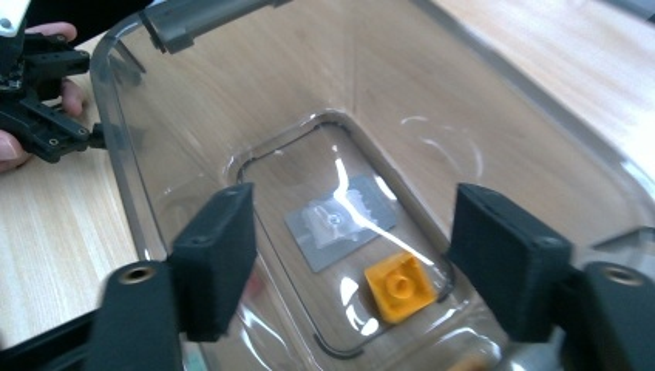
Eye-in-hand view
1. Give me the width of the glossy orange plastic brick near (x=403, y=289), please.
roughly 1.5 inches
